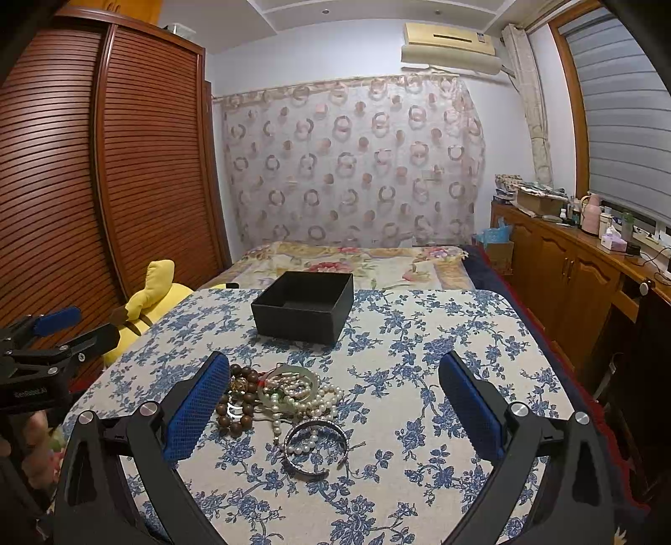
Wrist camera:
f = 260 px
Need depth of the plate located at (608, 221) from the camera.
I can't spot any plate.
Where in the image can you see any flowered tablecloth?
(420, 377)
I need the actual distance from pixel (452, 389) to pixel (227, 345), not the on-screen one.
358 mm or so.
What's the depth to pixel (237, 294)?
Estimated at 529 mm.
